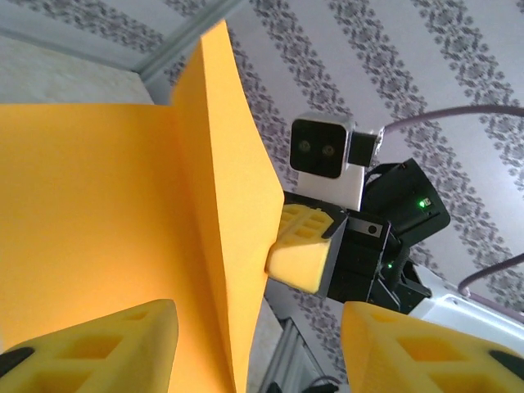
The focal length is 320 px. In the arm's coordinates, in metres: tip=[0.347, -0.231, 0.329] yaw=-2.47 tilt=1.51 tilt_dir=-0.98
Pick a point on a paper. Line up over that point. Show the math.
Paper: pixel (221, 205)
Going straight down, the gripper lands: left of the image
Offset right in the image ≈ -0.013 m (measured in the arm's xy plane; from this camera angle, the point appears right of the landing spot)
Offset up in the image ≈ 0.051 m
Image right, in the arm's axes = (cos(yaw), sin(yaw)) = (cos(-2.47), sin(-2.47)) = (-0.783, -0.622)
Image up, in the arm's axes = (-sin(yaw), cos(yaw)) = (0.622, -0.783)
Move = offset right × image right + offset up × image up = -0.013 × (-0.783, -0.622) + 0.051 × (0.622, -0.783) = (0.042, -0.032) m
Goal = tip + move = (0.347, -0.231) + (0.042, -0.032) = (0.389, -0.263) m
Length of the move = √(0.042² + (-0.032)²) = 0.053 m
Lined up to begin with (within 0.02 m)? 0.053 ≥ 0.02, so no
